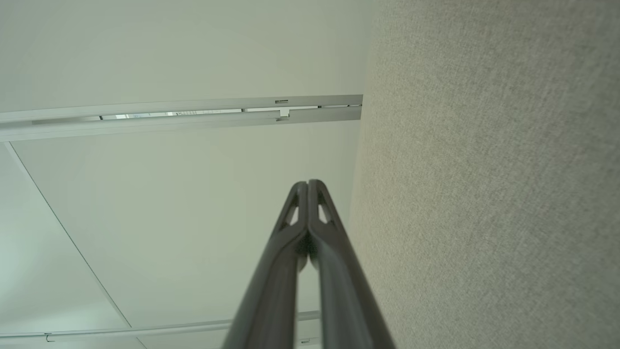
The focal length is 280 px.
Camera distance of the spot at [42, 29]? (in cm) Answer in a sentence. The distance between the lens and the spot at [42, 29] is 54.8 centimetres.
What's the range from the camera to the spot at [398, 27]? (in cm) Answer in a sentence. The camera's distance to the spot at [398, 27] comes out to 28.2 centimetres.
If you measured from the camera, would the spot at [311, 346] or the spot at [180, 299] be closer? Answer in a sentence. Out of the spot at [311, 346] and the spot at [180, 299], closest to the camera is the spot at [180, 299].
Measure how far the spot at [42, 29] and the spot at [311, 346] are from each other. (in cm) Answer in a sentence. The actual distance between the spot at [42, 29] and the spot at [311, 346] is close to 138.4 centimetres.
